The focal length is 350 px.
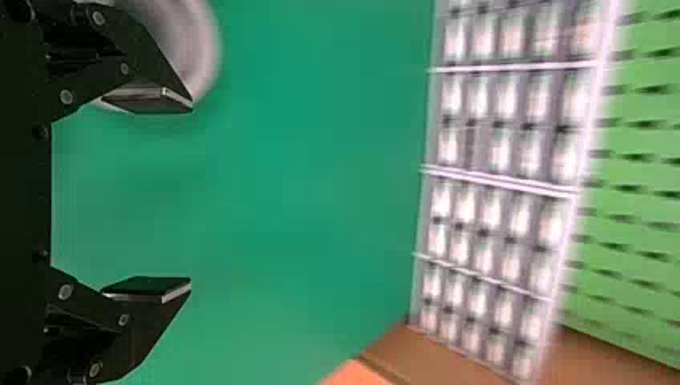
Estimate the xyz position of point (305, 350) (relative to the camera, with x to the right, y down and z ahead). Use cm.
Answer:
(-4.8, 20.7, 46.1)

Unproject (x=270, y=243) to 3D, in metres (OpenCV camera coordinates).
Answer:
(-0.079, 0.052, 0.385)

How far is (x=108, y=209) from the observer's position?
26.4 cm

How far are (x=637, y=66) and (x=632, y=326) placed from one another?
0.41m

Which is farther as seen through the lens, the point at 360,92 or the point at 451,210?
the point at 451,210

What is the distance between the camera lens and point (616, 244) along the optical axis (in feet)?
1.84

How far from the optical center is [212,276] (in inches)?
13.30

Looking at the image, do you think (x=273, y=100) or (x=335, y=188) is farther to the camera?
(x=335, y=188)

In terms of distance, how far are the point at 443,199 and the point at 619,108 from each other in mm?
299

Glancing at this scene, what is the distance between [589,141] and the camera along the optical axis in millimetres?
492

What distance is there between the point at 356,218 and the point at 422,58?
0.894ft

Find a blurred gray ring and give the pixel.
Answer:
[193, 47]

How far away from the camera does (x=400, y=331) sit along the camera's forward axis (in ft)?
2.18

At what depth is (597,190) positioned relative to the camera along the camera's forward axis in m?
0.57

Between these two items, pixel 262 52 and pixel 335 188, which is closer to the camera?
pixel 262 52

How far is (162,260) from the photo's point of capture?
30.0cm

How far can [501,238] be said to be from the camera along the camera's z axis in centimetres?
53.3

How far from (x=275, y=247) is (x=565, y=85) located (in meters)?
0.42
